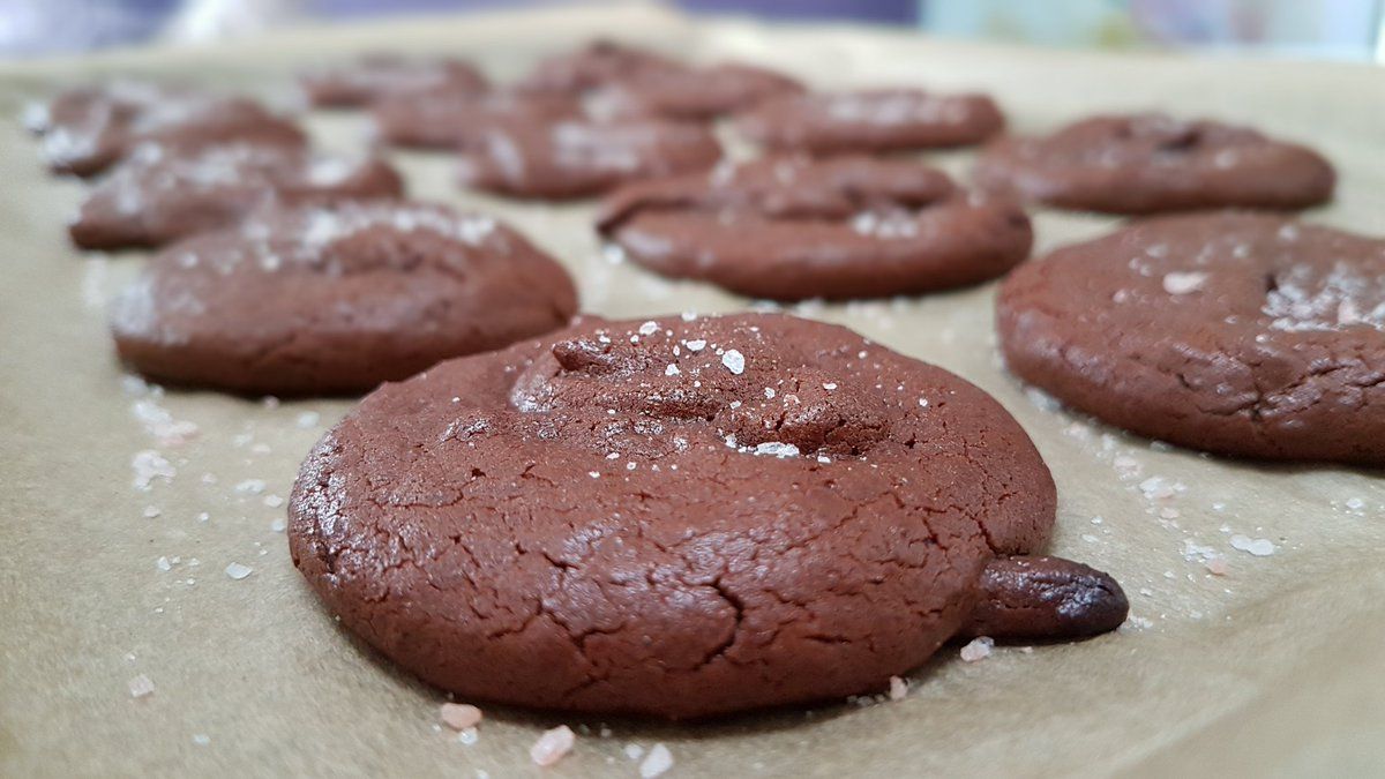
Relative to the camera, pixel column 620, row 371 sits at a depth of 141 millimetres.
In the real scene, the chocolate cookie at column 684, row 516 and pixel column 970, row 598 are separated by 26 millimetres, point to point.
The chocolate cookie at column 684, row 516 sits 123 millimetres from the camera.
From where the picture was taken, pixel column 970, row 598 is about 122 millimetres away.
